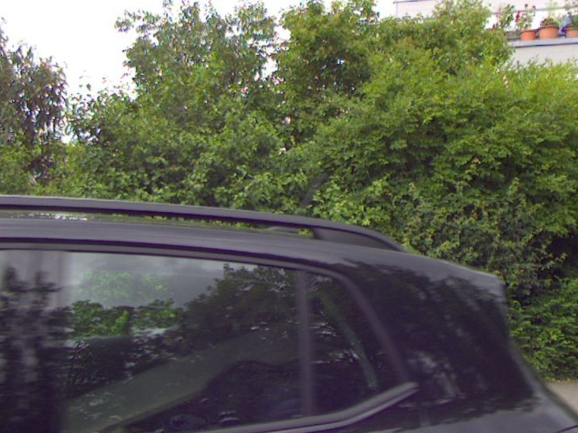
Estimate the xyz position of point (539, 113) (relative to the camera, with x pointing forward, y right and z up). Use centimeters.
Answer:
(887, 272, 107)

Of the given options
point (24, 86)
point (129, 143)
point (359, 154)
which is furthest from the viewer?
point (24, 86)

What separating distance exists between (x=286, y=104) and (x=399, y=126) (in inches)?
64.3

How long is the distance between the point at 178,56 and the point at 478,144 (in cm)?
453

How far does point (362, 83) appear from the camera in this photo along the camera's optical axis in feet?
29.3

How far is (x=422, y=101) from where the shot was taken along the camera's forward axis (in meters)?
8.64

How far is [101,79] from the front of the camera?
28.3 ft

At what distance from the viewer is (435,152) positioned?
8.77 metres

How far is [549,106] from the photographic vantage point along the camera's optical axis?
28.9 feet

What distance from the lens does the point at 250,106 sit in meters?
9.69

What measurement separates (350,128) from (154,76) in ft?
10.2

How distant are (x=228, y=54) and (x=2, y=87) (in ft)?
17.1

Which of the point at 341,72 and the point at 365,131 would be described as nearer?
the point at 365,131

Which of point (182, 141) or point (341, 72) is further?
point (341, 72)

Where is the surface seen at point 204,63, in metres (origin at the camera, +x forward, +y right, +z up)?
(10.16, -1.12, 1.92)

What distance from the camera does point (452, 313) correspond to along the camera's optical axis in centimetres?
221

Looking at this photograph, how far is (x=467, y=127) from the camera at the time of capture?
8.69 meters

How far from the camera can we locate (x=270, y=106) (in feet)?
31.4

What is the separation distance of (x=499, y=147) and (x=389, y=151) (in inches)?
44.7

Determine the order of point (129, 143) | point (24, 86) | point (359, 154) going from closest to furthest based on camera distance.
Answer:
point (359, 154), point (129, 143), point (24, 86)

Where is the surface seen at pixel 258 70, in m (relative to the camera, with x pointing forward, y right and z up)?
(9.40, -0.39, 1.68)

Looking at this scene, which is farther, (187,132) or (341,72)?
(341,72)

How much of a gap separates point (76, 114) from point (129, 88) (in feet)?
7.13
